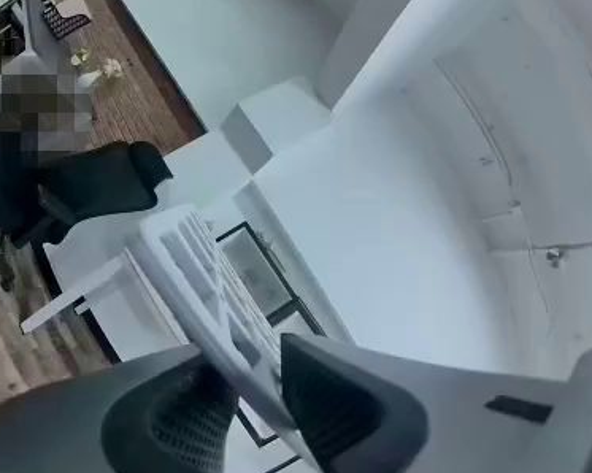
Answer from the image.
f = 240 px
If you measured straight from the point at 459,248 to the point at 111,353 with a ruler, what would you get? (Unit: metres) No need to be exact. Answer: 2.6 meters.
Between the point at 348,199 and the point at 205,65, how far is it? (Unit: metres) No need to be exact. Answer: 1.4 meters.
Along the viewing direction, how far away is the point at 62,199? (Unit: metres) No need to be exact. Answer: 0.7 meters.
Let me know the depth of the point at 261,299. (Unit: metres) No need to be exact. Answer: 1.1 meters.
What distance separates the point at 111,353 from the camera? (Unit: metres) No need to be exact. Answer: 1.2 meters.
